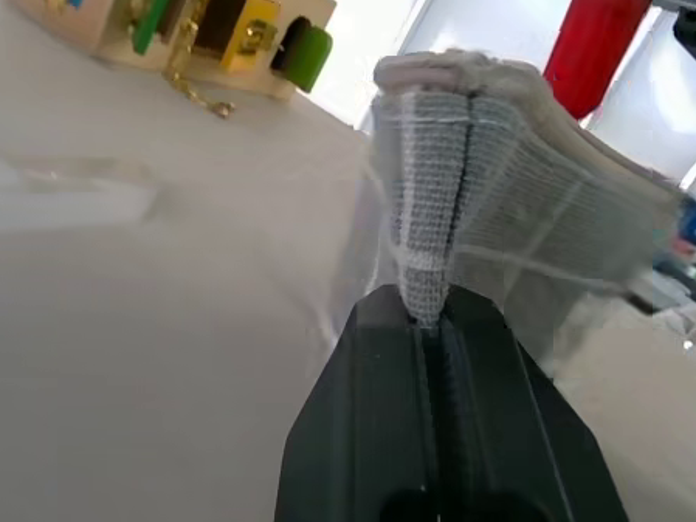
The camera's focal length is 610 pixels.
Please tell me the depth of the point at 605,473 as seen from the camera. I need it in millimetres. 62 millimetres.
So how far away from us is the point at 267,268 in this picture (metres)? 0.312 metres.
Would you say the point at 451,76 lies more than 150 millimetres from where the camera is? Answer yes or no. No.
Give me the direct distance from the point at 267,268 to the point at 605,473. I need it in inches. 10.2 inches.
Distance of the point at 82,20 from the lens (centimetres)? 45.4 centimetres.
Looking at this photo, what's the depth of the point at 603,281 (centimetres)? 12.1 centimetres.
